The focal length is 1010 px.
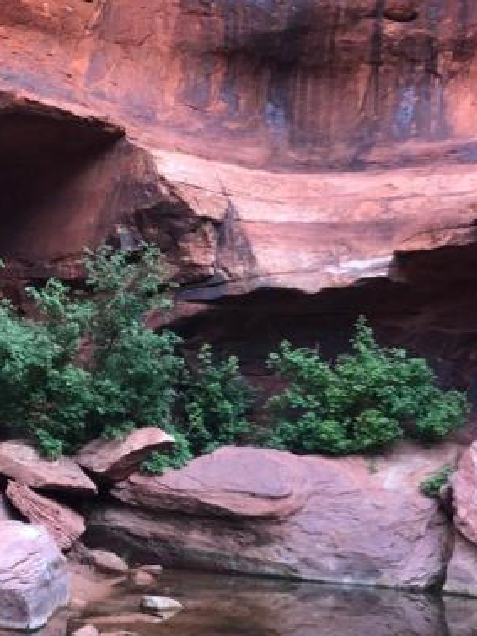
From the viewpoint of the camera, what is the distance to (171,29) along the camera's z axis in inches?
574

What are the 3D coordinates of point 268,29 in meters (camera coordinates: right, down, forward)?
(0.44, -4.20, 14.85)

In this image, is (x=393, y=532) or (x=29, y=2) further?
(x=29, y=2)

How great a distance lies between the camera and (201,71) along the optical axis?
48.7 feet

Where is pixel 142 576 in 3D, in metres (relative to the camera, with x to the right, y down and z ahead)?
(-0.87, 2.33, 9.11)

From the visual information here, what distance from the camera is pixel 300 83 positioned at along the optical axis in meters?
15.2

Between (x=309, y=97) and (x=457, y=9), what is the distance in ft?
8.01

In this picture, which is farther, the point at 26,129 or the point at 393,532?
the point at 26,129

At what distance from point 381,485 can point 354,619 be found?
9.75 ft

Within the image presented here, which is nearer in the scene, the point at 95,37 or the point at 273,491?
the point at 273,491

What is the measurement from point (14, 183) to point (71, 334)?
4304 millimetres

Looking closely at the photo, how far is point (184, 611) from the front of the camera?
25.6ft

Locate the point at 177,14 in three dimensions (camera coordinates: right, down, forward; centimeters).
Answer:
(-87, -435, 1458)

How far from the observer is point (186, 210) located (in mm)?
13120

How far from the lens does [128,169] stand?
44.3 feet

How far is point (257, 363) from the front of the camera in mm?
14213

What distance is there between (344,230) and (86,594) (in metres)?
7.04

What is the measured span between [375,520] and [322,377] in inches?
98.3

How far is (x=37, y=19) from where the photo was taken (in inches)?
545

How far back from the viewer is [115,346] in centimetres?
1170

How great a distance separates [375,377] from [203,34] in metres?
5.90
